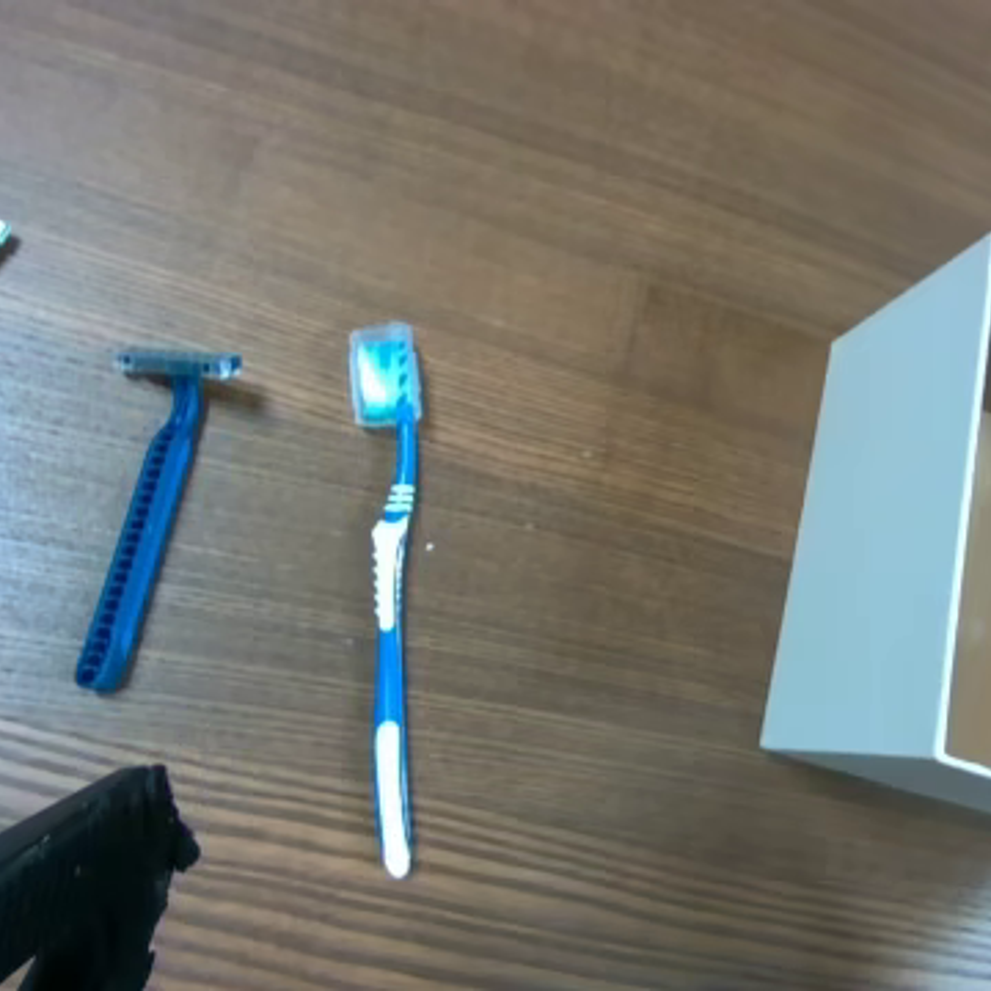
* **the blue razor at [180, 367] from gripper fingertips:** 25.5 centimeters.
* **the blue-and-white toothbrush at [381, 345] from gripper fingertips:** 25.3 centimeters.
